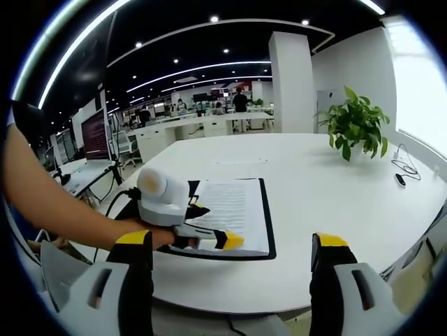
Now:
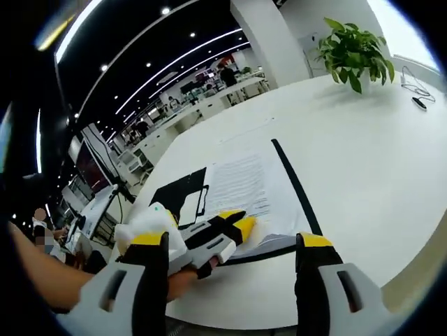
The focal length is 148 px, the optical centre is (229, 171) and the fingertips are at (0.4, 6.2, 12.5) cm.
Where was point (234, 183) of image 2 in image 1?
[219, 199]
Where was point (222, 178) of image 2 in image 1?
[211, 193]
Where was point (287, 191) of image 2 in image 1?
[259, 221]
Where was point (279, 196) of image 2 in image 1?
[253, 222]
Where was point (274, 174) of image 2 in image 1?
[253, 204]
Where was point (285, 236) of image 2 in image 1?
[254, 251]
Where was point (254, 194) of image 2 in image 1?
[234, 213]
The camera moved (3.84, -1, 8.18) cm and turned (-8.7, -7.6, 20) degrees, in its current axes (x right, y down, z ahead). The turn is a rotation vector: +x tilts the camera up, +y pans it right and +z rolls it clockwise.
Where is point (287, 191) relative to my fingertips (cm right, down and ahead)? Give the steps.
Match in image 1: (259, 221)
Lens distortion: small
Corrected for the turn = (259, 221) rotated by (8.7, 7.6, -20) degrees = (290, 182)
Disparity in y = 182 - 191 = -9 px, too small to triangulate
Depth ≈ 24.8 cm
Right of the camera ≈ 10.3 cm
Down from the camera ≈ 3.5 cm
Offset = (right, down, depth) - fingertips = (10.3, 3.5, 24.8) - (0.4, 6.2, 12.5) = (9.9, -2.7, 12.3) cm
Would closing now pinch that exact spot? no
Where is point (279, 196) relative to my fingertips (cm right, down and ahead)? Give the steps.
Match in image 1: (253, 222)
Lens distortion: small
Corrected for the turn = (253, 222) rotated by (8.7, 7.6, -20) degrees = (285, 185)
Disparity in y = 185 - 196 = -11 px
Pixels from centre = 185 - 171 = 14 px
Depth = (focal length × move down - pixels from centre × move ahead) / disparity = (148 × (-1) - 14 × 8.18) / (-11) = (-148 - 114.52) / (-11) = -262.52 / (-11) = 23.9 cm
Right of the camera ≈ 8.4 cm
Down from the camera ≈ 4.2 cm
Offset = (right, down, depth) - fingertips = (8.4, 4.2, 23.9) - (0.4, 6.2, 12.5) = (8.0, -2.0, 11.4) cm
Would closing now pinch that exact spot? no
